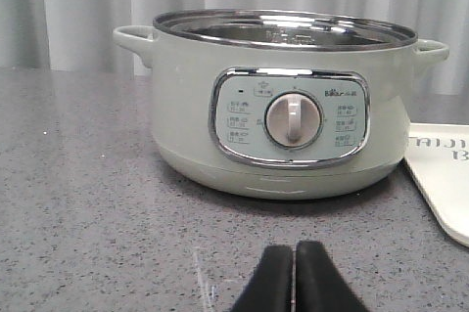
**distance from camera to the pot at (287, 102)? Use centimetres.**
33.6 cm.

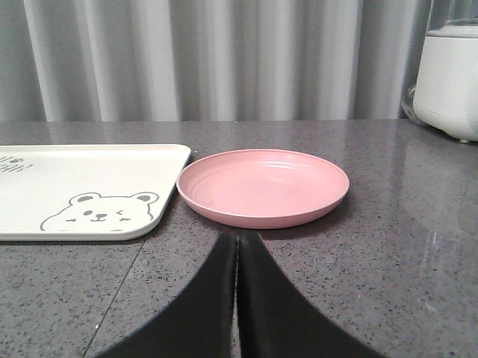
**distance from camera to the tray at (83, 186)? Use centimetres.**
46.8 cm.

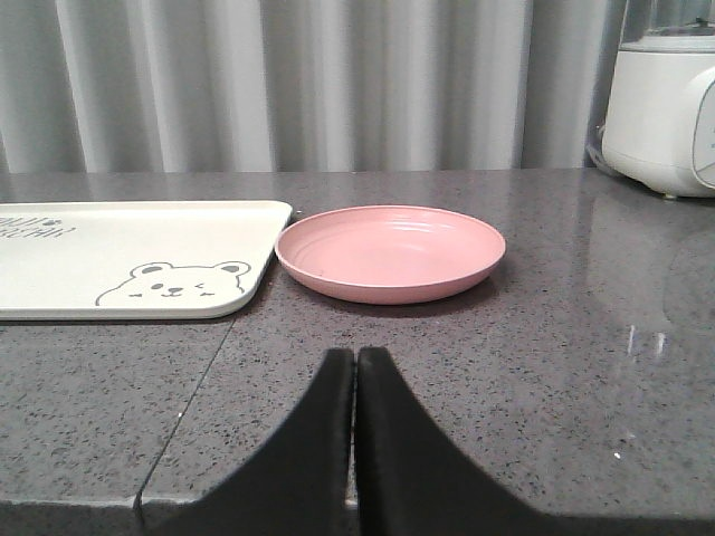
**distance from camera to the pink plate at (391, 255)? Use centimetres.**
50.1 cm.

